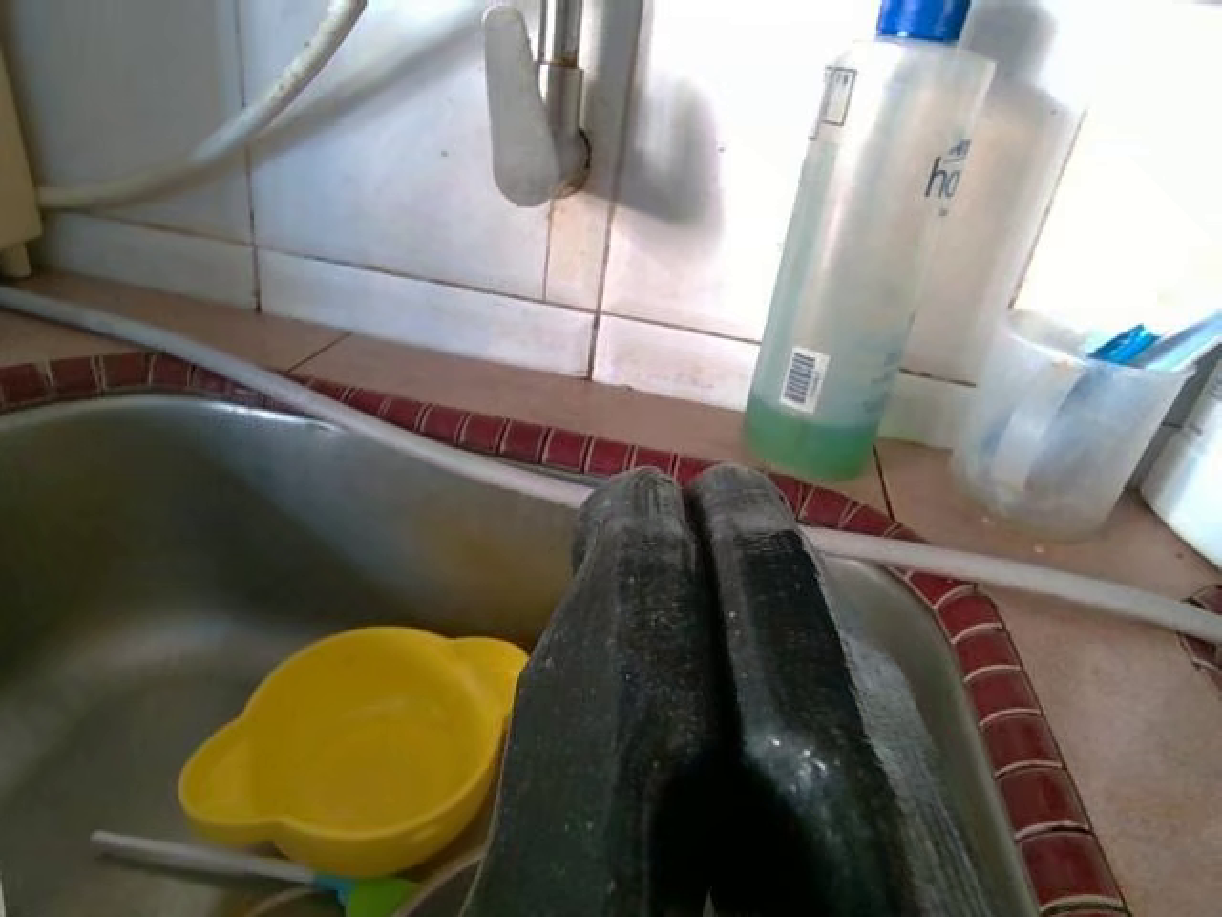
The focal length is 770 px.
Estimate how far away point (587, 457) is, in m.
0.349
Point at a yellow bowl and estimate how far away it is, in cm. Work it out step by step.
Position in the image: (346, 755)
Opposite edges: (313, 867), (376, 627)
Apparent size = √((376 − 313)² + (867 − 627)²) = 248 px
True size ≈ 10.5 cm
Distance from the camera = focal length × true size / apparent size = 770 × 10.5 / 248 = 32.6 cm
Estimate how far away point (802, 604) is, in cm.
6.6
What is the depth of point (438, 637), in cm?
37.7
